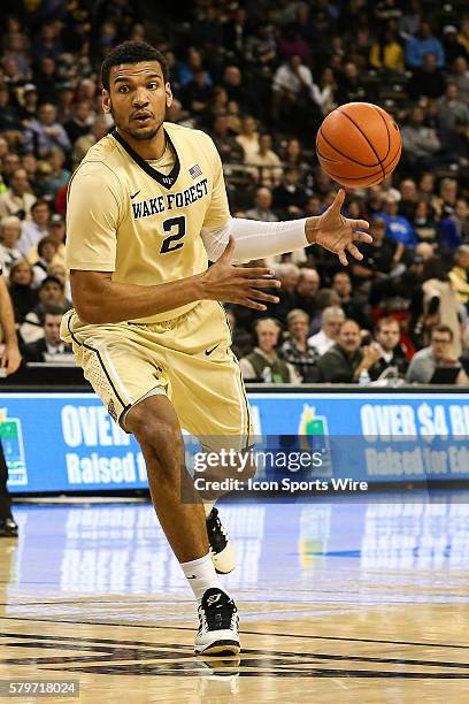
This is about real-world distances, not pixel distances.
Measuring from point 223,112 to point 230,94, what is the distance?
1795 millimetres

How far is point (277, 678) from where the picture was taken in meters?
5.03

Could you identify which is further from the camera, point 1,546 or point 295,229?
point 1,546

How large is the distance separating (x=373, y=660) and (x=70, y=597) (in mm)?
2233

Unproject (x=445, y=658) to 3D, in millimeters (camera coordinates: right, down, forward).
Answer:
(735, 1067, 5438)

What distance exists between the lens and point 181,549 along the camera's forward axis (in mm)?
5836

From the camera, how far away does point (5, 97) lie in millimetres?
18156

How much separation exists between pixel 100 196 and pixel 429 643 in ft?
6.95

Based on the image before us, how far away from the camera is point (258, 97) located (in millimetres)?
23047

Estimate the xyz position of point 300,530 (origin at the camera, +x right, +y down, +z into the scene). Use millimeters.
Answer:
(474, 1282, 11203)

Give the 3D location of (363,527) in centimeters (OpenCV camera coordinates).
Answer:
(96, 130, 1155)

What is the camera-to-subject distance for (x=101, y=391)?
6074 millimetres

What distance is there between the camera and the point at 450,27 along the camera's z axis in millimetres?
25906

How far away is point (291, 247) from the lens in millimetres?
6730

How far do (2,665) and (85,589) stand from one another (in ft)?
7.72

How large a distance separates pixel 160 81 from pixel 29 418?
7.42m

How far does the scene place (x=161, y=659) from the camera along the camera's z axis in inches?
215

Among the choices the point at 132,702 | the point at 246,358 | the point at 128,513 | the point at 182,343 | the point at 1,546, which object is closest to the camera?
the point at 132,702

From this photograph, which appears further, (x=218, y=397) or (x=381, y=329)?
(x=381, y=329)

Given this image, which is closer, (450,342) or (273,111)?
(450,342)

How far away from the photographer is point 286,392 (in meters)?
14.5

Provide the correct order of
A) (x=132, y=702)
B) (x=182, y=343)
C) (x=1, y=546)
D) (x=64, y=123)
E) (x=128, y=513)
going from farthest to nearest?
(x=64, y=123) → (x=128, y=513) → (x=1, y=546) → (x=182, y=343) → (x=132, y=702)

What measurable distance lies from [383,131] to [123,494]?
24.4 ft
